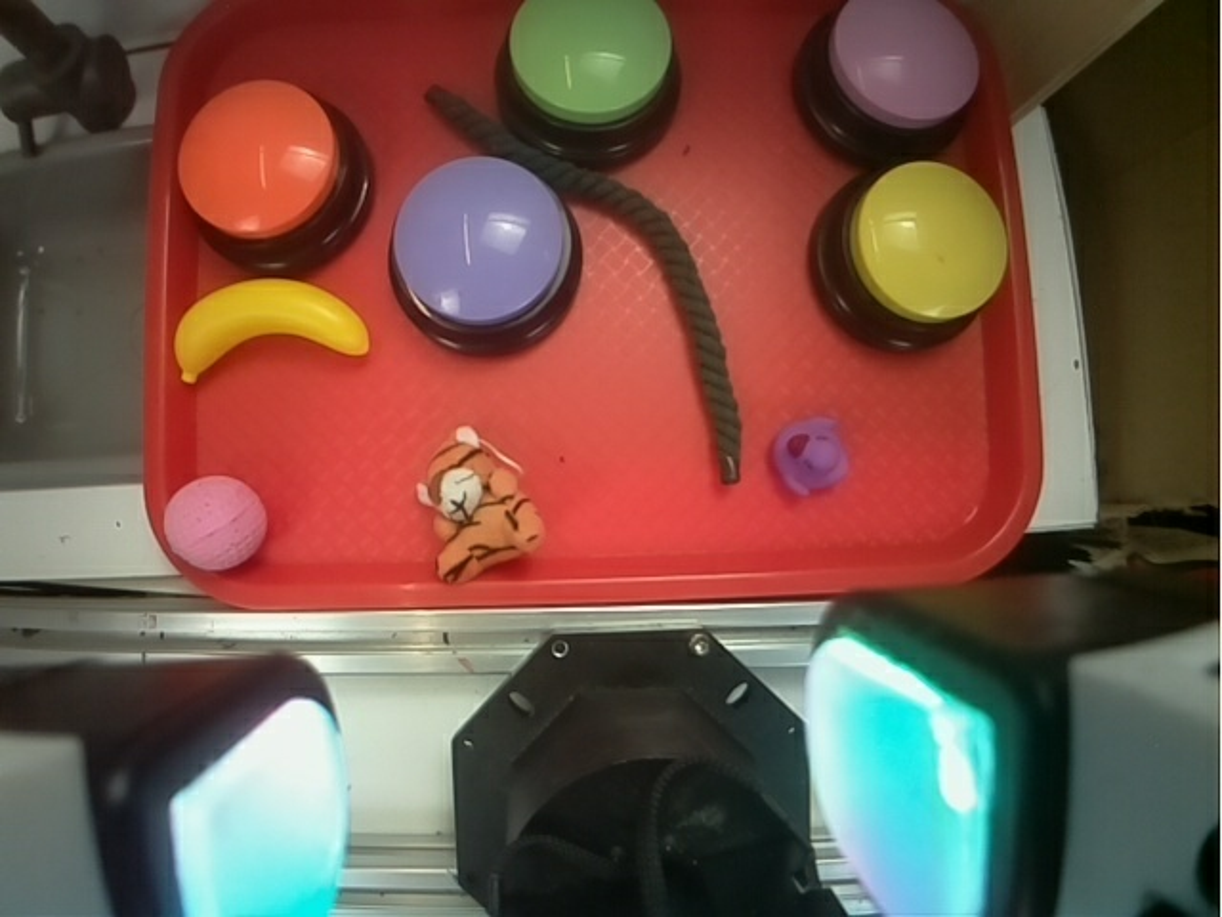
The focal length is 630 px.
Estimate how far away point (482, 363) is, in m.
0.300
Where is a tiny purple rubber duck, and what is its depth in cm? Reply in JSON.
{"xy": [812, 457], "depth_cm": 28.2}
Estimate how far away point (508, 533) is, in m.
0.269
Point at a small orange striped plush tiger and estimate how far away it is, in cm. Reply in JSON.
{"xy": [478, 509], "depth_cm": 27.1}
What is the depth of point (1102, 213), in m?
0.293
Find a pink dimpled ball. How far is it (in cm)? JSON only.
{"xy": [214, 522], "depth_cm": 27.2}
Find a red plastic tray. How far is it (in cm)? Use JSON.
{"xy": [917, 545], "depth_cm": 29.9}
